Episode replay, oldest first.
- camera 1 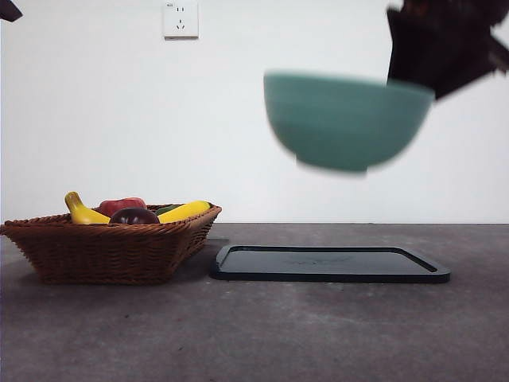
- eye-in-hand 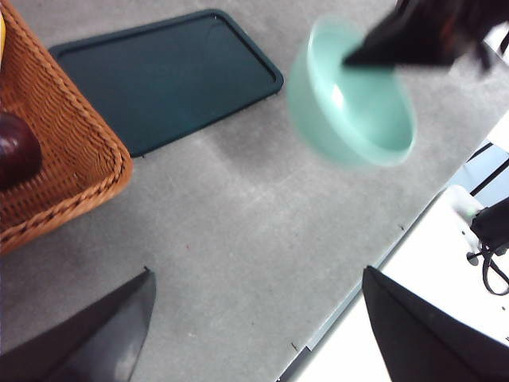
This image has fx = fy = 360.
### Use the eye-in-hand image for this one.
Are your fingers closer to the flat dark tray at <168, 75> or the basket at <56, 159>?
the basket

